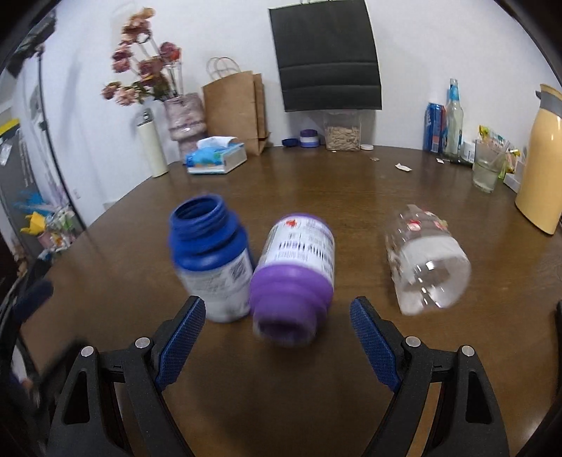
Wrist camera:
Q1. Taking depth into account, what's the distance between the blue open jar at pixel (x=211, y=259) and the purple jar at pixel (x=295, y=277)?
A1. Straight line: 0.057 m.

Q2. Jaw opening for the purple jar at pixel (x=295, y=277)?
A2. Best guess: 0.058 m.

